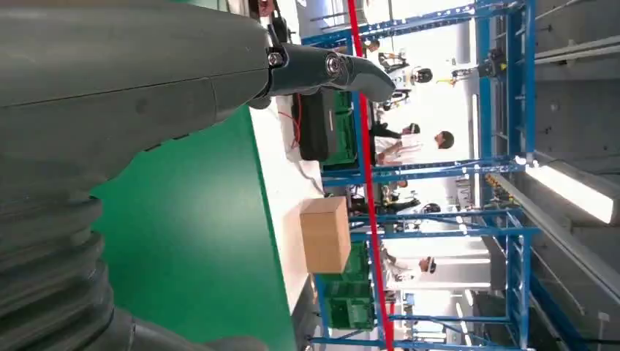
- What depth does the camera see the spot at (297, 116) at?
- 1043 mm or so.
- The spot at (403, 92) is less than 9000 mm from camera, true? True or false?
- true
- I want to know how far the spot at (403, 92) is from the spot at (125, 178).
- Around 3785 mm, point to point.
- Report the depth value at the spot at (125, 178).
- That's 387 mm.
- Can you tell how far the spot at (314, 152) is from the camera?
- Somewhere near 1064 mm.
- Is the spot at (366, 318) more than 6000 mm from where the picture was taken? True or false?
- false
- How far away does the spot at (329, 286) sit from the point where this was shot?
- Close to 2954 mm.
